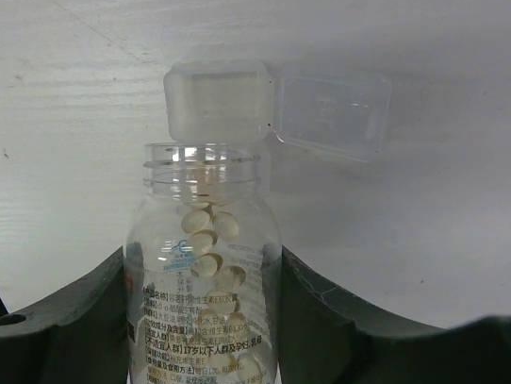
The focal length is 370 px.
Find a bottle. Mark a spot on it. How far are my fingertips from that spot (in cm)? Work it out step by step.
Where the fingertips would meet: pixel (204, 249), depth ~ 14.9 cm
Bottle: pixel (202, 249), depth ~ 10.1 cm
Forward = object depth - fingertip depth = 10.1 - 14.9 = -4.8 cm
Right of the fingertips ~ 0.0 cm
Down from the fingertips ~ -0.5 cm
Straight-line distance = sqrt(forward**2 + right**2 + down**2) = sqrt((-4.8)**2 + 0.0**2 + (-0.5)**2) = 4.8 cm
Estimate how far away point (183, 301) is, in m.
0.100
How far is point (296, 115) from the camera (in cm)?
15.5
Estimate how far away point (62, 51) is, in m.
0.149
